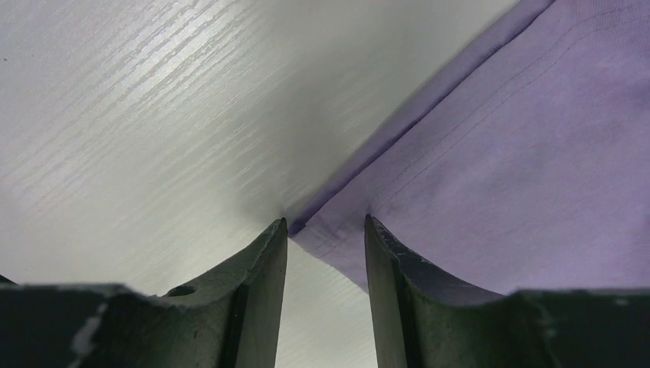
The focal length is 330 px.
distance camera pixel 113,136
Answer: 12 centimetres
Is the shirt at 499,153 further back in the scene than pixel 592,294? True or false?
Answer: true
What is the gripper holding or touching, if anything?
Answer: Seemingly the fabric's corner
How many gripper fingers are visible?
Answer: Two fingers
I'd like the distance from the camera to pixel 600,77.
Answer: 14 centimetres
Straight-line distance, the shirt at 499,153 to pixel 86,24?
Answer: 16 centimetres
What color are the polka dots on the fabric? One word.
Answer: None
